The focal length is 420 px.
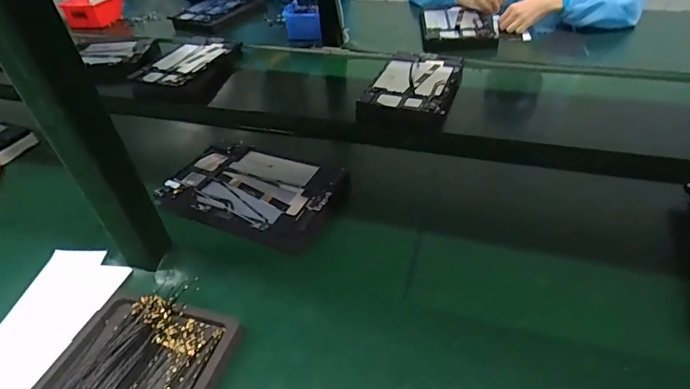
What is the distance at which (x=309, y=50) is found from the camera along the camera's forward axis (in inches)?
40.78

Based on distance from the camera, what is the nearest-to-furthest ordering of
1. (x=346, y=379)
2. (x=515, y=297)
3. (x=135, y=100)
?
(x=346, y=379)
(x=515, y=297)
(x=135, y=100)

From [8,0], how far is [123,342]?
310 millimetres

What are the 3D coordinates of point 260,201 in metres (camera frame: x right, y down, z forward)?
(-0.115, 0.010, 0.567)

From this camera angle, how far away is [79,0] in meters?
1.23

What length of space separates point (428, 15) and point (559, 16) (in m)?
0.33

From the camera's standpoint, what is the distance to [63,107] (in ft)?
1.16

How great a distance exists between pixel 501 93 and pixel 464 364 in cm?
111.3

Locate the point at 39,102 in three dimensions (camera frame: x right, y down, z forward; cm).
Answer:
(-25.7, -7.7, 35.1)

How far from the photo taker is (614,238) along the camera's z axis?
621 mm

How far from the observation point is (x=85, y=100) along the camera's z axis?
0.38 metres

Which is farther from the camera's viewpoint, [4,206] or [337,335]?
[4,206]

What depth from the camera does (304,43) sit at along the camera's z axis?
103.3 cm

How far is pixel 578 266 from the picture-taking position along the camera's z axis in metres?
0.48

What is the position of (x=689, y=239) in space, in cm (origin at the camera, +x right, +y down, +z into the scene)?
(42.3, 5.6, 51.1)

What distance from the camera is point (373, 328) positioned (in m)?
0.43

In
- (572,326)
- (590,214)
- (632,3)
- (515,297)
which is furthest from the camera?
(632,3)

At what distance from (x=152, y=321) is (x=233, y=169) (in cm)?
26.2

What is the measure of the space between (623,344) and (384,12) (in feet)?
3.41

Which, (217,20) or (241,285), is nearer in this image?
(241,285)

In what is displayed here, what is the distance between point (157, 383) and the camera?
15.06 inches

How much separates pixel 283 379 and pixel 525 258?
1.054 ft

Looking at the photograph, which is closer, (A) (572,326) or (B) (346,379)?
(B) (346,379)
